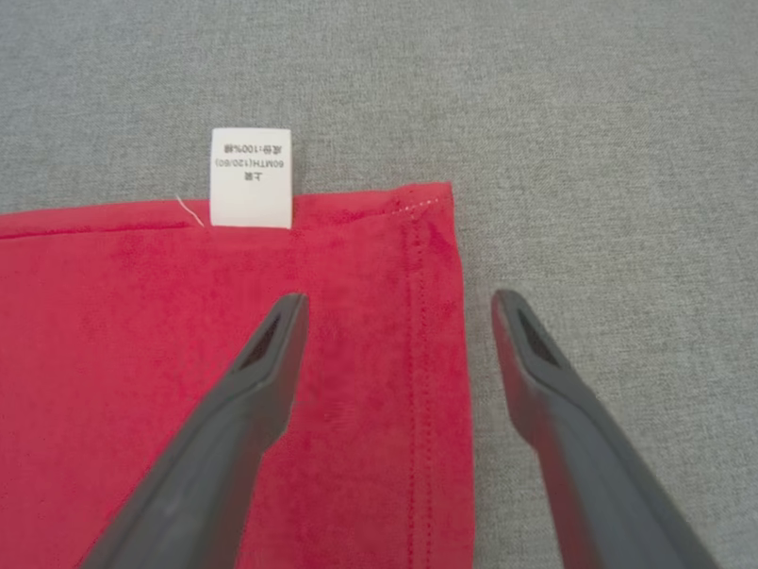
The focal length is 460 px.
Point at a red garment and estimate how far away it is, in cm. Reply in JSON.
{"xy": [31, 334], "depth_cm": 15.3}
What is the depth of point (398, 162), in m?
0.175
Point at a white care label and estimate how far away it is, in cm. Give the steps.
Position in the image: (253, 150)
Opposite edges: (250, 128), (250, 225)
Apparent size = 225 - 128 = 97 px
Real size ~ 3.3 cm
Distance from the camera = focal length * real size / apparent size = 460 * 3.3 / 97 = 15.6 cm
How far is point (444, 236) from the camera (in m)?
0.165
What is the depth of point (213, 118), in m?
0.181
